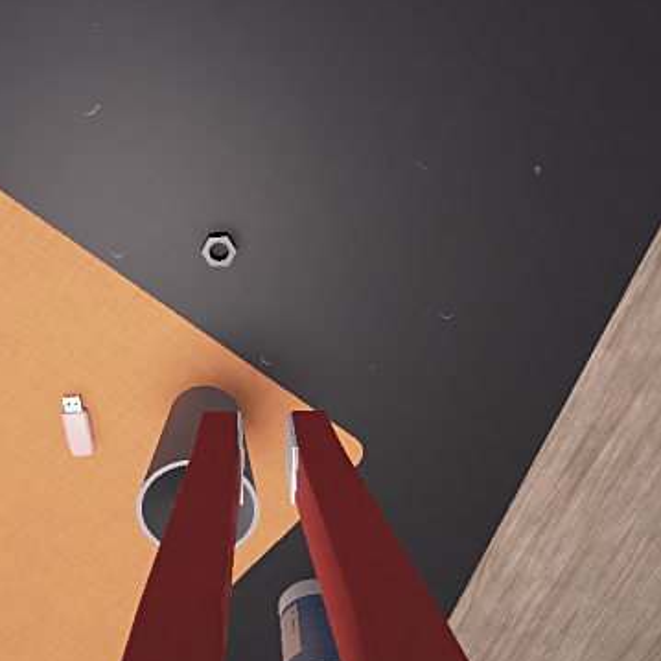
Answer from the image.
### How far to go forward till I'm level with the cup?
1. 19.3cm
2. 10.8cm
1.

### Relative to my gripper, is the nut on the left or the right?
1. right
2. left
2.

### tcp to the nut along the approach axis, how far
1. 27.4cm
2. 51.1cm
1.

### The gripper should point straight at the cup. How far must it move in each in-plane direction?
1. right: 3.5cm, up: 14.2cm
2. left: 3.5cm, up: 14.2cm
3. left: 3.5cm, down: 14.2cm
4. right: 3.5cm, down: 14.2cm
3.

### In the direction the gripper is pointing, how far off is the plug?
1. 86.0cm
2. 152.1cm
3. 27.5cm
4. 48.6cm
3.

